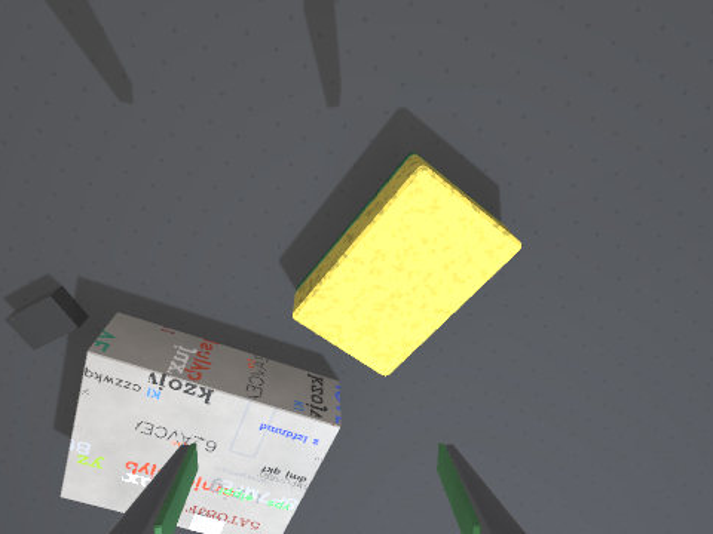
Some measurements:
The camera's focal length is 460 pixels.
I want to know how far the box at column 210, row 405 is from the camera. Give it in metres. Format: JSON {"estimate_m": 0.270}
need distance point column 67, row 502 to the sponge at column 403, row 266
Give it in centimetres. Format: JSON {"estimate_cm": 35.1}
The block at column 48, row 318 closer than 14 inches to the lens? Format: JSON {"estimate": true}
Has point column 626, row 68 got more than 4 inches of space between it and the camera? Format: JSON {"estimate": true}
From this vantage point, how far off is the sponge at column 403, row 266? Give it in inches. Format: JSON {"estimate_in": 9.7}
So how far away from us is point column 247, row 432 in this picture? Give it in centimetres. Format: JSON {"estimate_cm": 28.1}
